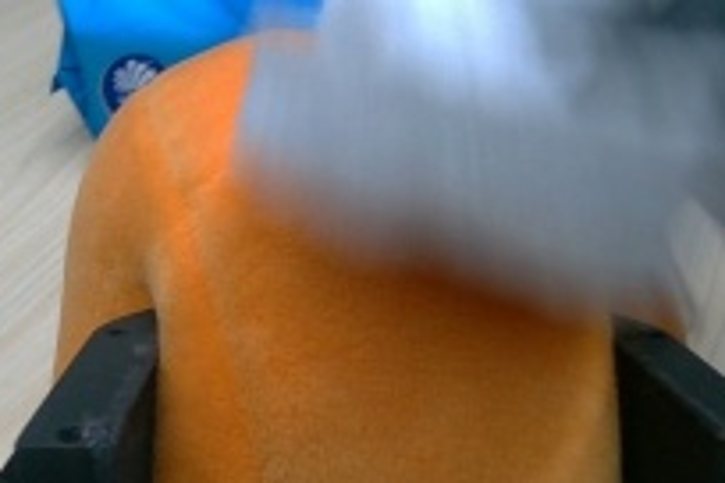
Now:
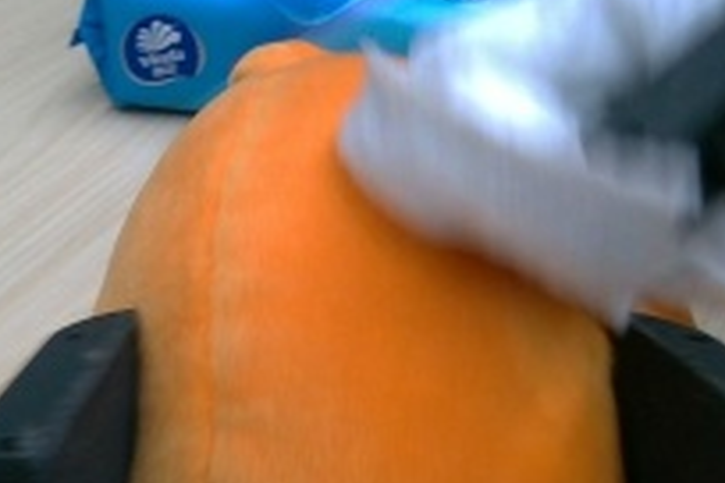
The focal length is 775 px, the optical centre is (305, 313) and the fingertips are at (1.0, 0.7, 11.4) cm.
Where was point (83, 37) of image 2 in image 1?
[62, 82]
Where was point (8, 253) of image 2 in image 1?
out of view
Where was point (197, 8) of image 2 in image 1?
[169, 45]
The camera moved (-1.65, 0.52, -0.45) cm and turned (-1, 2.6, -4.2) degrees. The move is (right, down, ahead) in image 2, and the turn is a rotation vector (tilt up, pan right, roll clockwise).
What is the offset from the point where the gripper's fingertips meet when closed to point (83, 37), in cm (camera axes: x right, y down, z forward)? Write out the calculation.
Same point in image 1: (62, 82)
Lens distortion: small
Without the rotation = (62, 82) rotated by (1, -2.6, 4.2) degrees = (40, 45)
Shift in x = 40 - 83 = -43 px
Pixels from centre = 40 - 305 = -265 px
Depth = (focal length * move right - pixels from centre * move ahead) / shift = (775 * (-1.65) - (-265) * (-0.45)) / (-43) = (-1278.75 - 119.25) / (-43) = -1398 / (-43) = 32.5 cm
Right of the camera = (x - centre x) * depth / focal length = (83 - 305) * 32.5 / 775 = -9.3 cm
Down from the camera = (y - centre y) * depth / focal length = (37 - 313) * 32.5 / 775 = -11.6 cm
From the fingertips = (right, down, depth) - fingertips = (-9.3, -11.6, 32.5) - (1.0, 0.7, 11.4) = (-10.3, -12.3, 21.1) cm
Between the fingers? no
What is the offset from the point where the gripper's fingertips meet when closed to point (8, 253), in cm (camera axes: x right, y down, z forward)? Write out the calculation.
Same point in image 1: out of view, so can't triangulate
Depth by eye ≈ 27.3 cm
Right of the camera = (x - centre x) * depth / focal length = (8 - 305) * 27.3 / 775 = -10.5 cm
Down from the camera = (y - centre y) * depth / focal length = (253 - 313) * 27.3 / 775 = -2.1 cm
From the fingertips = (right, down, depth) - fingertips = (-10.5, -2.1, 27.3) - (1.0, 0.7, 11.4) = (-11.5, -2.8, 15.9) cm
Between the fingers? no
